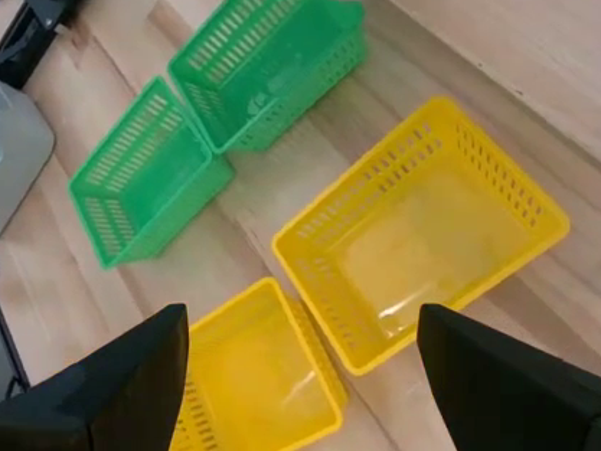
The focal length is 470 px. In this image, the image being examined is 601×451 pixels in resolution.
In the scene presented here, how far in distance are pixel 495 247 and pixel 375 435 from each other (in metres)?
0.159

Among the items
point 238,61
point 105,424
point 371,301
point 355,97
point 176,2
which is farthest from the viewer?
point 176,2

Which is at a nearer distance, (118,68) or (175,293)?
(175,293)

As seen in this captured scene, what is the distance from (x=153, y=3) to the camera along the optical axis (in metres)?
0.526

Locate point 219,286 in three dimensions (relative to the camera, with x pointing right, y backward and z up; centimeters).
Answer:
(-7.5, -42.4, -5.6)

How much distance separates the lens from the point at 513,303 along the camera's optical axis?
31.6 centimetres

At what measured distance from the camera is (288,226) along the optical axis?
0.339 meters

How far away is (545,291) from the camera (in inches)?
12.18

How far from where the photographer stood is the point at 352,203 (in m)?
0.348

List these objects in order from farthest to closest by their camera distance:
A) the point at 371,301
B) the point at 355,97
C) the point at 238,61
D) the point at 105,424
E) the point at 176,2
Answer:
the point at 176,2, the point at 238,61, the point at 355,97, the point at 371,301, the point at 105,424

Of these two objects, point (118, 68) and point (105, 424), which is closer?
point (105, 424)

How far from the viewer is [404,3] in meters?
0.223

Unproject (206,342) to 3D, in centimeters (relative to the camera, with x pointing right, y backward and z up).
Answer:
(-8.0, -38.8, -9.9)

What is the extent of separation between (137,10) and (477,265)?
0.467 metres

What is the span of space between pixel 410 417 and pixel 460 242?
12.8cm

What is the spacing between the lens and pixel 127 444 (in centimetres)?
6.6

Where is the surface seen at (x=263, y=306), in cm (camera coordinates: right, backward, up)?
(-3.0, -36.9, -6.4)

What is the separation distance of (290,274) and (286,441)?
132mm

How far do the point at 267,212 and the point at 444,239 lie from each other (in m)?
0.152

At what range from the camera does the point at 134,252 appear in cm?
42.1

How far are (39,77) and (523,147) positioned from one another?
1.964 feet

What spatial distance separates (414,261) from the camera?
13.64 inches

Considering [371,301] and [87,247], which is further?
[87,247]
